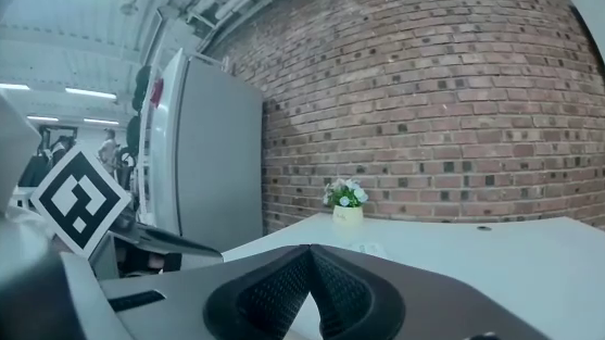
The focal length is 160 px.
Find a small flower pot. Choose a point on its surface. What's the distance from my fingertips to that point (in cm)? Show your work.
Where the fingertips would meet: at (307, 239), depth ~ 10.7 cm
Small flower pot: at (344, 216), depth ~ 62.1 cm
Forward = object depth - fingertip depth = 62.1 - 10.7 = 51.4 cm
Right of the fingertips ~ 11.5 cm
Down from the fingertips ~ 16.0 cm
Total distance = sqrt(forward**2 + right**2 + down**2) = sqrt(51.4**2 + 11.5**2 + 16.0**2) = 55.0 cm
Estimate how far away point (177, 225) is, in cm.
53.1
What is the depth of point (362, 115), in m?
0.733
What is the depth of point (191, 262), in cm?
12.8
